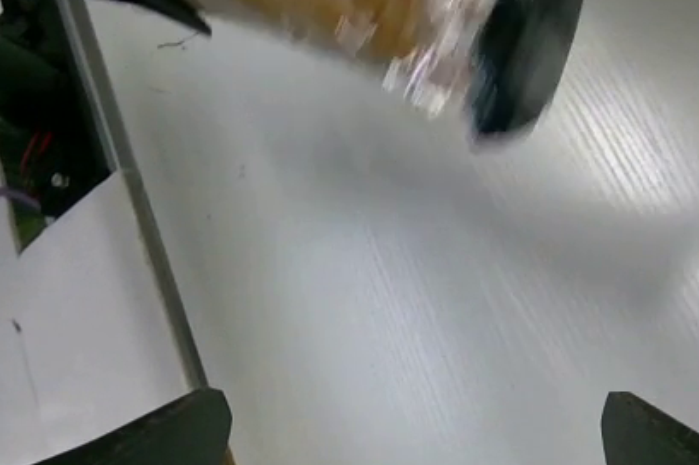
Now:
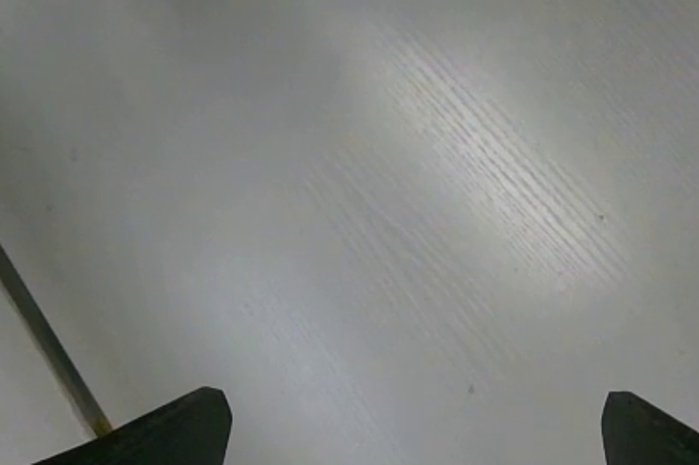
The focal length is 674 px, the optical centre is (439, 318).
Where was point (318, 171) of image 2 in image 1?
[464, 256]
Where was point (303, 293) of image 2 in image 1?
[423, 368]
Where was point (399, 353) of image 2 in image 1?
[501, 454]
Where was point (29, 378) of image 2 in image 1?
[162, 366]
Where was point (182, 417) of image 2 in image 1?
on the gripper
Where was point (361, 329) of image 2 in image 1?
[470, 419]
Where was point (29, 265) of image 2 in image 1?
[181, 264]
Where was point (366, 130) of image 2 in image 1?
[520, 230]
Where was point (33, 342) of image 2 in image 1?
[171, 335]
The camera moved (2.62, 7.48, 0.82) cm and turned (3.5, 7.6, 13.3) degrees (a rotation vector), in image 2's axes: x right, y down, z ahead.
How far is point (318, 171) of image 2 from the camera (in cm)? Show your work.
Match in image 1: (464, 256)
Lens distortion: small
With the camera's turn undone = (464, 256) rotated by (-3.5, -7.6, -13.3) degrees = (365, 303)
Shift in y = 303 - 171 = 132 px
Pixels from centre = 303 - 318 = -15 px
Depth = (focal length * move down - pixels from centre * move ahead) / shift = (674 * 7.48 - (-15) * 0.82) / 132 = (5041.52 - (-12.3)) / 132 = 5053.82 / 132 = 38.3 cm
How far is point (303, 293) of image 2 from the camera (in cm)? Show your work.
Match in image 1: (423, 368)
Lens distortion: small
With the camera's turn undone = (423, 368) rotated by (-3.5, -7.6, -13.3) degrees = (350, 423)
Shift in y = 423 - 293 = 130 px
Pixels from centre = 423 - 318 = 105 px
Depth = (focal length * move down - pixels from centre * move ahead) / shift = (674 * 7.48 - 105 * 0.82) / 130 = (5041.52 - 86.1) / 130 = 4955.42 / 130 = 38.1 cm
